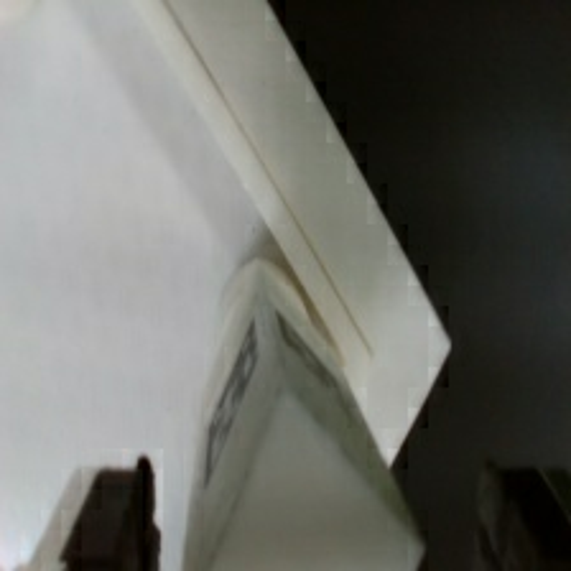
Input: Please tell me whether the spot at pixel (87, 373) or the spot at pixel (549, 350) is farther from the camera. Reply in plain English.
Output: The spot at pixel (549, 350) is further.
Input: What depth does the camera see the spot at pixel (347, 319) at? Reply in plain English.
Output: Estimated at 0.132m.
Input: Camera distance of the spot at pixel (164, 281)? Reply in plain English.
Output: It's 0.148m away.
